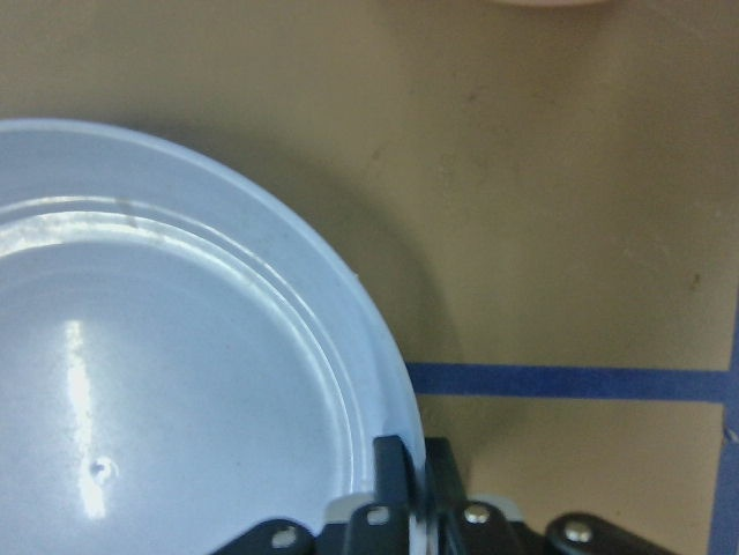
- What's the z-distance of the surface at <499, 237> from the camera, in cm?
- 15.8 centimeters.
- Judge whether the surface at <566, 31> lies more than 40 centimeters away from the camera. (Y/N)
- N.
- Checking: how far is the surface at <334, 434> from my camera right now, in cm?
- 16.3 centimeters.
